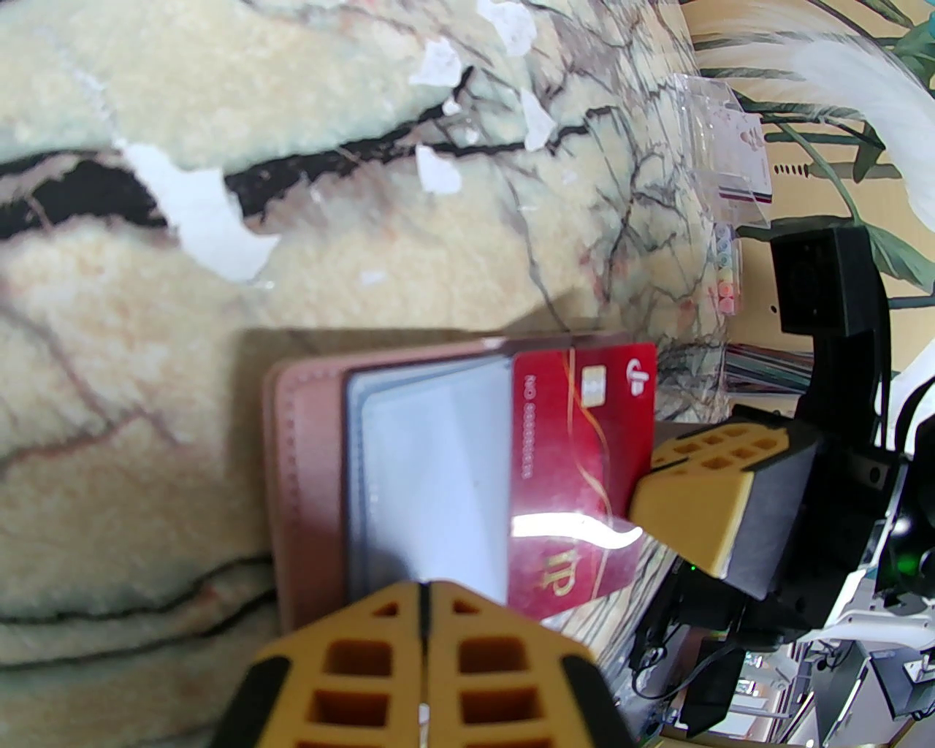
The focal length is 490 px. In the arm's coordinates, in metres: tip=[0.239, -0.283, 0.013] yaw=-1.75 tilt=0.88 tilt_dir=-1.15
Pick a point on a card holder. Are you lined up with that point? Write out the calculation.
Card holder: at (306, 476)
Going straight down, the gripper lands at: (398, 584)
Error right in the image: about -0.020 m
Error up in the image: about 0.027 m
Image right, in the arm's axes = (cos(yaw), sin(yaw)) = (cos(-1.75), sin(-1.75)) = (-0.178, -0.984)
Image up, in the arm's axes = (-sin(yaw), cos(yaw)) = (0.984, -0.178)
Move = error right * image right + error up * image up = -0.020 * (-0.178, -0.984) + 0.027 * (0.984, -0.178) = (0.030, 0.015) m
Target = tip + move = (0.239, -0.283) + (0.030, 0.015) = (0.269, -0.268) m
Distance to move = sqrt(0.030^2 + 0.015^2) = 0.034 m
Lined up (within 0.02 m)? 0.034 >= 0.02, so no
